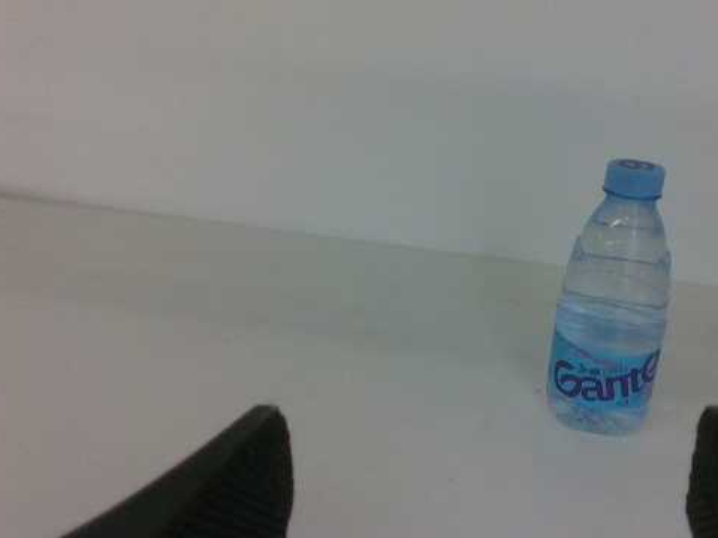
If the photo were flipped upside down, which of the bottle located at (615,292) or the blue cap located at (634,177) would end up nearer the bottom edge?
the blue cap

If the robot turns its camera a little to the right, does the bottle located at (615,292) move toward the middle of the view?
yes

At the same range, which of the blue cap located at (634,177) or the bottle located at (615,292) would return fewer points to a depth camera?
the blue cap

